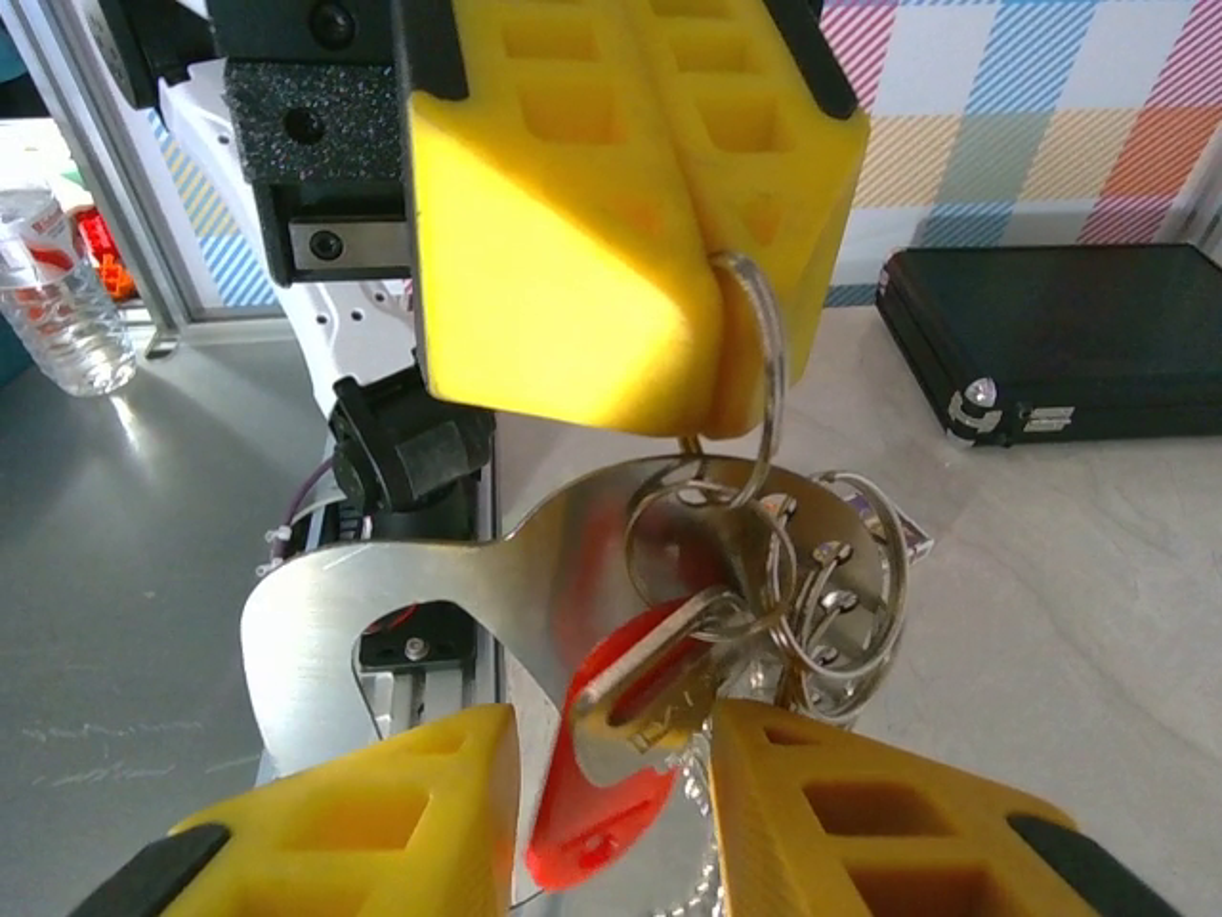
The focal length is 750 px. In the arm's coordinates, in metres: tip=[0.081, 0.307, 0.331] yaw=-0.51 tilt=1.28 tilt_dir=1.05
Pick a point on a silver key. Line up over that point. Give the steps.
Silver key: at (678, 679)
Spot straight below the gripper: (614, 744)
Offset right in the image ≈ 0.008 m
Offset up in the image ≈ 0.004 m
Image right, in the arm's axes = (cos(yaw), sin(yaw)) = (cos(-0.51), sin(-0.51)) = (0.873, -0.488)
Image up, in the arm's axes = (-sin(yaw), cos(yaw)) = (0.488, 0.873)
Move = offset right × image right + offset up × image up = 0.008 × (0.873, -0.488) + 0.004 × (0.488, 0.873) = (0.009, 0.000) m
New position = tip + move = (0.081, 0.307) + (0.009, 0.000) = (0.090, 0.307) m
Length of the move = √(0.009² + 0.000²) = 0.009 m
Lined up before moving (within 0.02 m)? 0.009 < 0.02, so yes
